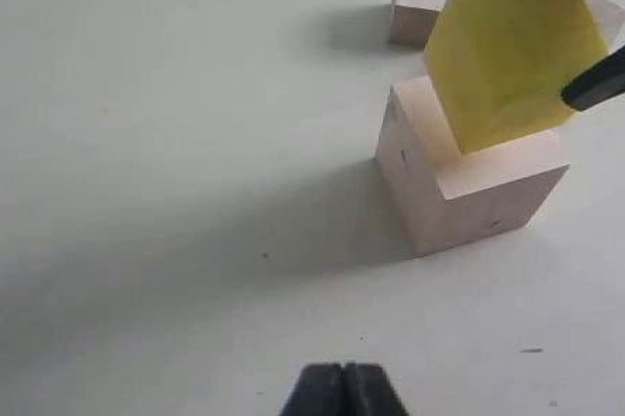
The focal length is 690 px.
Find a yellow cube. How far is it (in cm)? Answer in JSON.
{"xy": [515, 37], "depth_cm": 30.0}
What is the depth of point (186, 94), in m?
0.477
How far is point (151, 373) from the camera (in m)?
0.391
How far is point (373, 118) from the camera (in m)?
0.482
